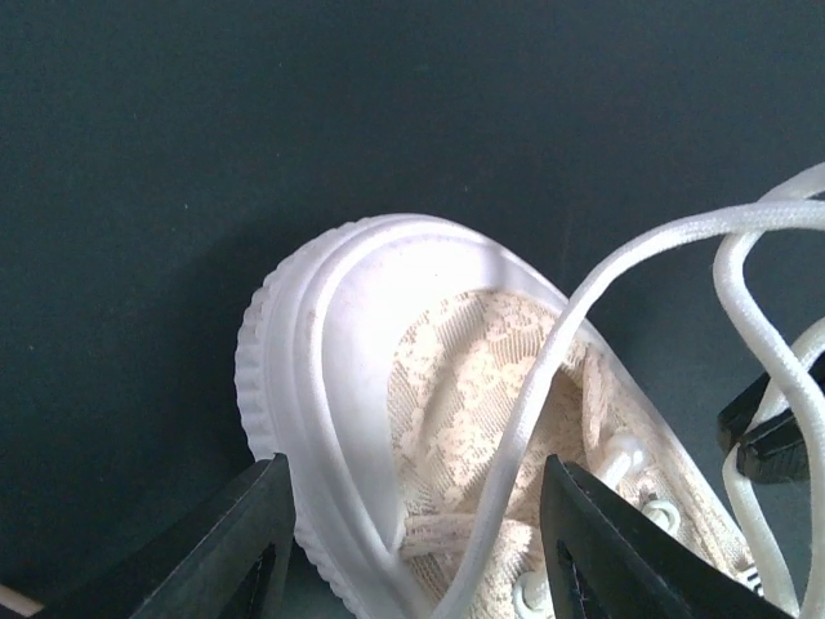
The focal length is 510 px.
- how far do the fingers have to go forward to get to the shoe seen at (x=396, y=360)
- 1.9 cm
